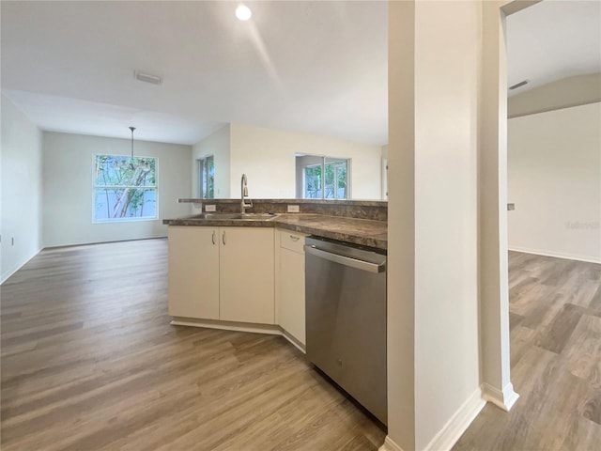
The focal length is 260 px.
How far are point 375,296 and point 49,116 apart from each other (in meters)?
6.42

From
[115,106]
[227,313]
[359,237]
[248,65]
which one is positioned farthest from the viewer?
[115,106]

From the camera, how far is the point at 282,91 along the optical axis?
379 centimetres

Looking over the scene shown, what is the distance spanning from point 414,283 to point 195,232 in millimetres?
1705

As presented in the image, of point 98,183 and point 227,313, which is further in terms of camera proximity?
point 98,183

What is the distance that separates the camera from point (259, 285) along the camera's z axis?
1.99 meters

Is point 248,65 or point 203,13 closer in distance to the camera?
point 203,13

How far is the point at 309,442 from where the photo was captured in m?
1.13

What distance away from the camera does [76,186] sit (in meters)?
6.02

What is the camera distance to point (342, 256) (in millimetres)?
1290

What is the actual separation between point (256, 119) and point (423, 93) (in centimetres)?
440

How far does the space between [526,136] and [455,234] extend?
5.35m

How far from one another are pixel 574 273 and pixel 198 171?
305 inches

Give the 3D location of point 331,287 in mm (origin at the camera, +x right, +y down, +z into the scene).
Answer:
(166, 339, 1405)

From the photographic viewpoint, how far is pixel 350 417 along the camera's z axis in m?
1.26

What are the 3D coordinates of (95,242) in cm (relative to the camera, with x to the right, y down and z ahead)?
(-495, 42, 623)

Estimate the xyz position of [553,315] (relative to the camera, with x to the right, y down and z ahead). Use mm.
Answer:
(2259, 800, 2309)

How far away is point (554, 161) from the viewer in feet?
14.7

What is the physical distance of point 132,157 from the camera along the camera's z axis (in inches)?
261

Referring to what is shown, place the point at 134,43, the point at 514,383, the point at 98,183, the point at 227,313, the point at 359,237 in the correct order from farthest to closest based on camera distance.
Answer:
the point at 98,183 → the point at 134,43 → the point at 227,313 → the point at 514,383 → the point at 359,237

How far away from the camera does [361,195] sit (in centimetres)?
698

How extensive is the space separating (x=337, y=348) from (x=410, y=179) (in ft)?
3.18

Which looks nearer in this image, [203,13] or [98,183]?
[203,13]
